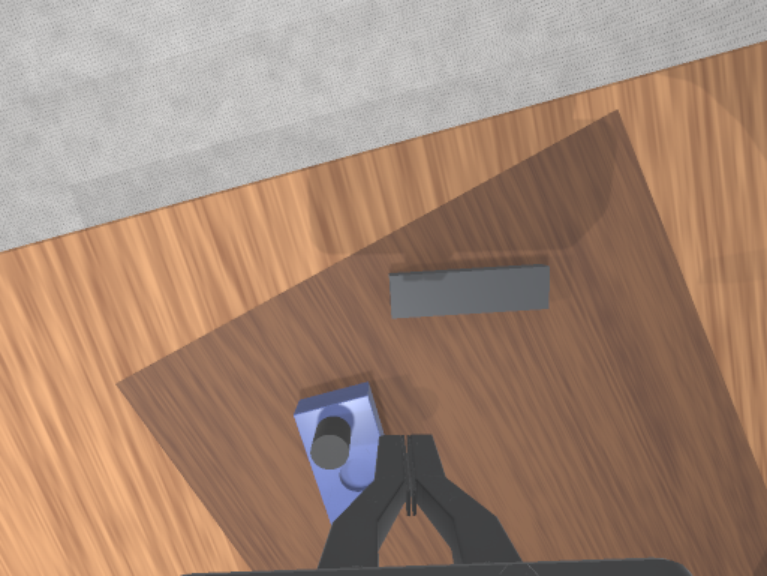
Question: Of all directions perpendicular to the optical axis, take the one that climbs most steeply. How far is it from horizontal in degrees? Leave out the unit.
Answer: 11

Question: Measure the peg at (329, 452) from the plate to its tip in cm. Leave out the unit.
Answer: 2.3

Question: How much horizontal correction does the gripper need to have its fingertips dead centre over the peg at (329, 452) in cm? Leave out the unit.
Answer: 6.7

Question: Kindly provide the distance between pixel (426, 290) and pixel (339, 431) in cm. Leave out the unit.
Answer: 10.7

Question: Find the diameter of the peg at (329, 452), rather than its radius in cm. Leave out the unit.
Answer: 2.5

